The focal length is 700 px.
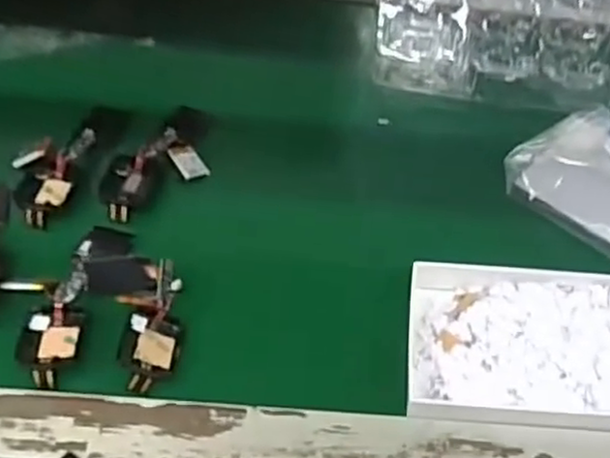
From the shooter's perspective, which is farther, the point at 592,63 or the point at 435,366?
the point at 592,63

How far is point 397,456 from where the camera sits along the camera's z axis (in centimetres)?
36.7

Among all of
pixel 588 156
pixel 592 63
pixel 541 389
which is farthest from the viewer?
pixel 592 63

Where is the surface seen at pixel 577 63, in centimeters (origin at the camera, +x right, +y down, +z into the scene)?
(22.8, -13.9, 57.3)

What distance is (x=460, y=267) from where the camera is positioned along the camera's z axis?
449 millimetres

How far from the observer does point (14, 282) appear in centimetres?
44.2

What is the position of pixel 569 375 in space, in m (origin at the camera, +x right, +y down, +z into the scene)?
(0.157, 0.086, 0.389)

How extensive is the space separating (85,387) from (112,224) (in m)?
0.121

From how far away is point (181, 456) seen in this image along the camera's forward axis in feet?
1.225

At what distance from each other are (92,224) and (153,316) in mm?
93

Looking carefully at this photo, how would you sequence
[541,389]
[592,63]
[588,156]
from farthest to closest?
[592,63] → [588,156] → [541,389]

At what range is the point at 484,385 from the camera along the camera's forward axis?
1.269ft

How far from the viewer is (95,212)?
19.16 inches

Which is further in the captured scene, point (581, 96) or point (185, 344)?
point (581, 96)

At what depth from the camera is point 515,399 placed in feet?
1.257

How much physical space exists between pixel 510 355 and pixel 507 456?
0.062 metres

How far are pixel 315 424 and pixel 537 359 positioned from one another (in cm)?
13.8

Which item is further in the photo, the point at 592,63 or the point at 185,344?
the point at 592,63

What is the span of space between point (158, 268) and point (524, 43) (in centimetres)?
35.7

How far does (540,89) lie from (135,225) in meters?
0.326

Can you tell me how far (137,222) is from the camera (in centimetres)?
48.6

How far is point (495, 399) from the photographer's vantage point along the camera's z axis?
38.3cm

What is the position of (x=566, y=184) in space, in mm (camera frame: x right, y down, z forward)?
(189, -33, 488)
